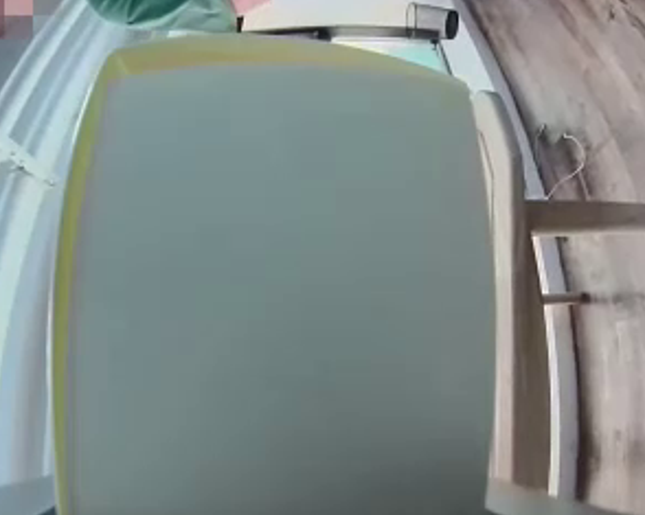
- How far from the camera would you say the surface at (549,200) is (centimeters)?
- It's roughly 41.8 cm from the lens.
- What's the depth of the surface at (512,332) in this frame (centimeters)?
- The surface at (512,332) sits about 30.6 cm away.
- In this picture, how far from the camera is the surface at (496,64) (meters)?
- Looks like 1.566 m.
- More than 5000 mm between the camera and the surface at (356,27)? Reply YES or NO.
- NO.
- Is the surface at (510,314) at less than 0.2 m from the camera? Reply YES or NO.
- NO.
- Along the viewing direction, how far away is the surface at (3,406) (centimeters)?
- It's 78.5 cm away.
